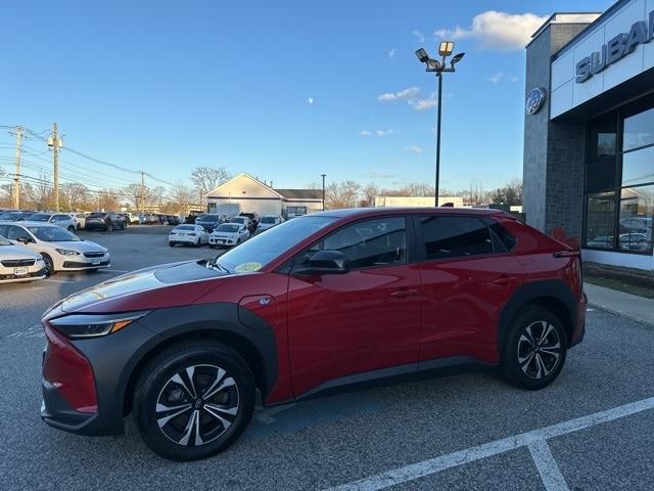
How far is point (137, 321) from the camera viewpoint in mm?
2895

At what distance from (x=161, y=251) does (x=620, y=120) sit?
1901 cm

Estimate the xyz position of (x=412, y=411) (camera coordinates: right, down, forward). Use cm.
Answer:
(70, 137, 385)

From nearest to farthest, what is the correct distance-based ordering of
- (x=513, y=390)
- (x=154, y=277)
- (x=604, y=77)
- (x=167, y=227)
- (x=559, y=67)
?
1. (x=154, y=277)
2. (x=513, y=390)
3. (x=604, y=77)
4. (x=559, y=67)
5. (x=167, y=227)

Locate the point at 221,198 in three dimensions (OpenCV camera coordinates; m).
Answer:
(-15.60, -6.86, 69.00)

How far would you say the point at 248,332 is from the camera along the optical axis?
3123 mm

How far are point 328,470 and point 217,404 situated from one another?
836 mm

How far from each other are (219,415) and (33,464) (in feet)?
3.93

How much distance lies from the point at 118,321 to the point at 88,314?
0.24 metres

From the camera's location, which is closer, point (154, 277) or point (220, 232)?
point (154, 277)

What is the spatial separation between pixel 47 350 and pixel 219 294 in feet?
3.86

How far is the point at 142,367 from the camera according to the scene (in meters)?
2.97

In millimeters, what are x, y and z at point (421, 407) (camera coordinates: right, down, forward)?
(795, 1362, 3934)

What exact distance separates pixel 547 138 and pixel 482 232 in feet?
48.7

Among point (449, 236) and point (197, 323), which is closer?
point (197, 323)

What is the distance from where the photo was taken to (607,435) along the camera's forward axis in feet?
11.4

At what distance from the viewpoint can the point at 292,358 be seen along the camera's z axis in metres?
3.26

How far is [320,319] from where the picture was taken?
3320 millimetres

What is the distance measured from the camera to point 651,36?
11.2m

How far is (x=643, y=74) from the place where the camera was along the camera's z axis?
38.8 feet

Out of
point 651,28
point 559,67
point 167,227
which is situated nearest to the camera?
point 651,28

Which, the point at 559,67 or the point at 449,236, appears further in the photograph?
the point at 559,67

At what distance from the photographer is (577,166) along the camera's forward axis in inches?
673
